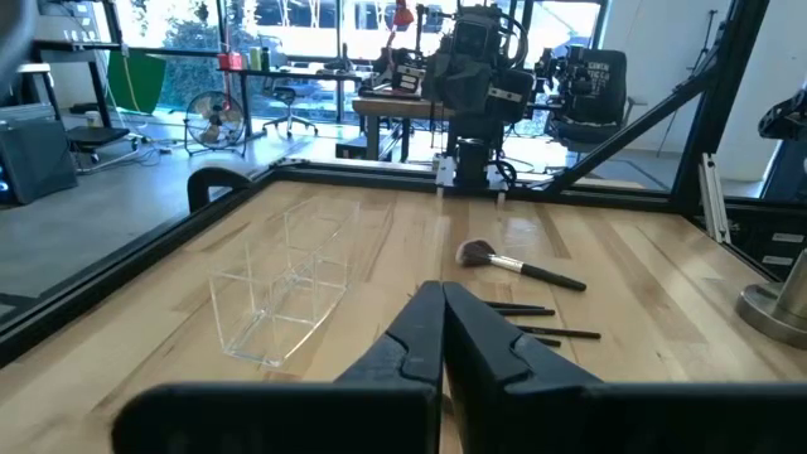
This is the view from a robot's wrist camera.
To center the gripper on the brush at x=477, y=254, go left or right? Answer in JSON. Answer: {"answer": "right"}
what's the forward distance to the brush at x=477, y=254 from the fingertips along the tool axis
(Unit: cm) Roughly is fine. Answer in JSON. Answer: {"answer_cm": 36}
